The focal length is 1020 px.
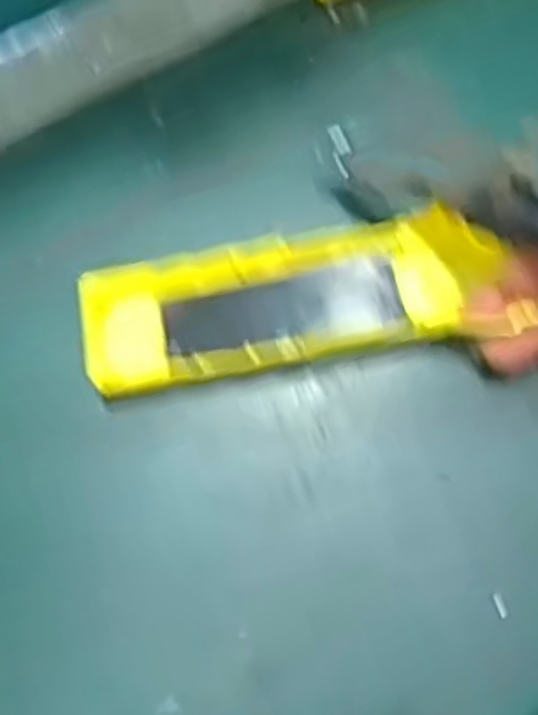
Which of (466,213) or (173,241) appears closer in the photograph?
(466,213)

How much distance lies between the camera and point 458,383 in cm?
38.2

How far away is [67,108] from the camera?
1.386 feet

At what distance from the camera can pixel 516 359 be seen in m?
0.369

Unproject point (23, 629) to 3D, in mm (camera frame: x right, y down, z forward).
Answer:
(-87, 96, 375)

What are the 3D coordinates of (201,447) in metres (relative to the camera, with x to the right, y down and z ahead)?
(-0.025, 0.033, 0.383)

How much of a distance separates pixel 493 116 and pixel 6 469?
0.239 m

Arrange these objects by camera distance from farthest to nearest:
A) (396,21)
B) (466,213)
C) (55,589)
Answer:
(396,21) → (55,589) → (466,213)

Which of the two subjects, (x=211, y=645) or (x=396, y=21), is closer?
(x=211, y=645)

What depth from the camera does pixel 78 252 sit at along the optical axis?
40.7 centimetres

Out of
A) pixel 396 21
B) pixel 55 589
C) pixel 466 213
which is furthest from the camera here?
pixel 396 21

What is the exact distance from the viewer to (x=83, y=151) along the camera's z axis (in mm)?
418

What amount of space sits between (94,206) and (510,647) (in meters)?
0.229

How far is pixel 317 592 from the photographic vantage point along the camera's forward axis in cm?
37.1

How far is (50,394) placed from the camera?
15.51 inches

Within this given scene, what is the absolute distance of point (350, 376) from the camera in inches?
15.28

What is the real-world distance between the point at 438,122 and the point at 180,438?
0.164 metres

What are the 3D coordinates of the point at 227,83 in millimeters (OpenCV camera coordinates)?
(-18, -116, 420)

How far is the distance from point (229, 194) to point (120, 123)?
57mm

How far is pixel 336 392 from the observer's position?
0.387 metres

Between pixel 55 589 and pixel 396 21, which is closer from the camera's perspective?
pixel 55 589

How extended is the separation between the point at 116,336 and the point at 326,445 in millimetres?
89

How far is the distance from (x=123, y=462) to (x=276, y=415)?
5.9cm
